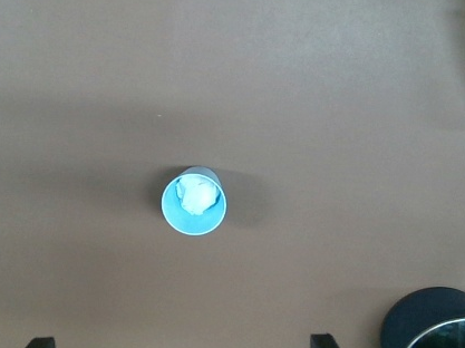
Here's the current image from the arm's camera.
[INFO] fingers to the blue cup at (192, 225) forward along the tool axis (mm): 382
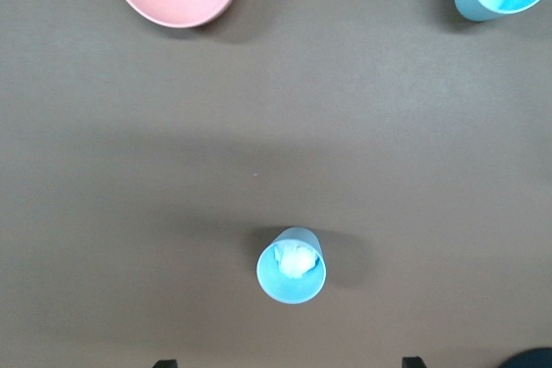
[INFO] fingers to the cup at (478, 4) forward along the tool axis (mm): 216
